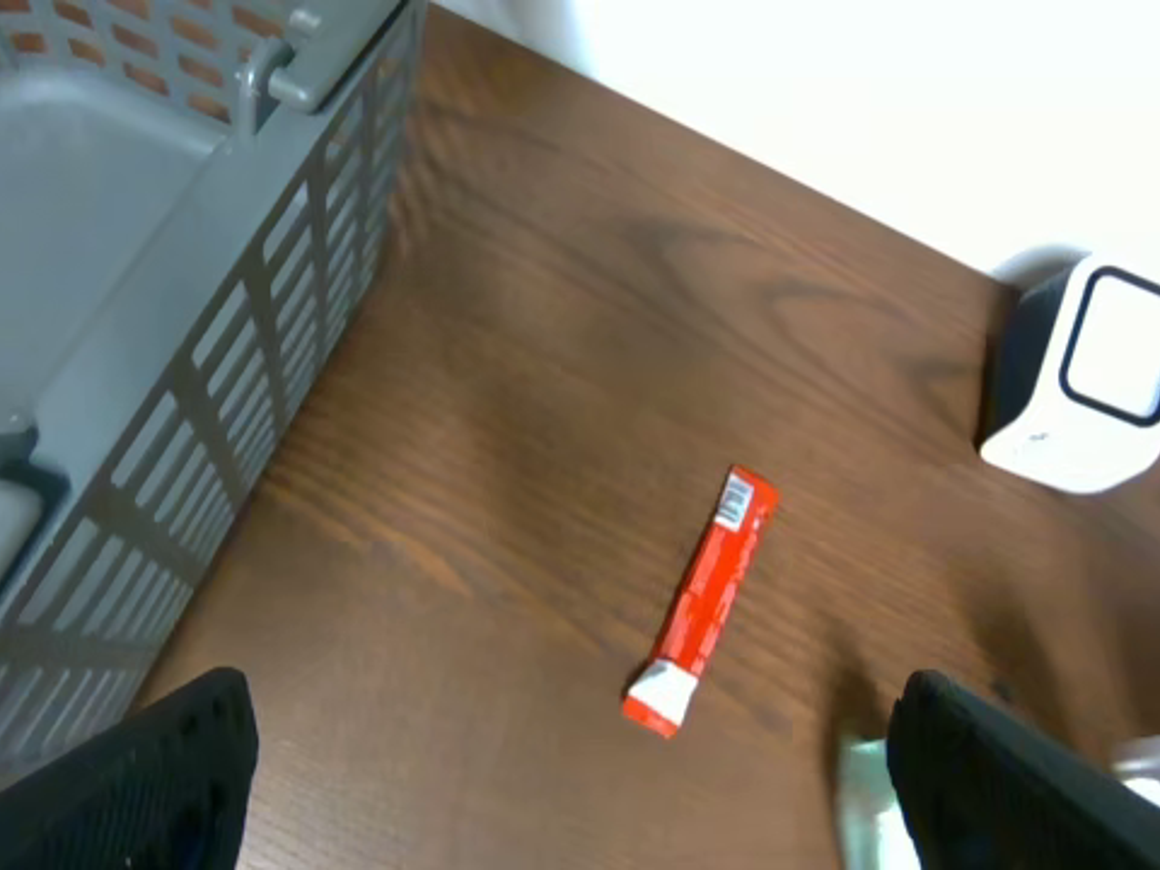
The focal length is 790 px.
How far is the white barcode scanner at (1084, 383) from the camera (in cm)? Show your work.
Real size ≈ 13.7 cm
Edge pixels: (1051, 486), (1123, 268)
Apparent size = √((1123 − 1051)² + (486 − 268)²) = 230 px
Distance from the camera = focal length × real size ÷ apparent size = 790 × 13.7 ÷ 230 = 47.1 cm
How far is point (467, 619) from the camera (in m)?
0.407
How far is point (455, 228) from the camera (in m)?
0.482
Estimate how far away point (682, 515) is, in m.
0.450
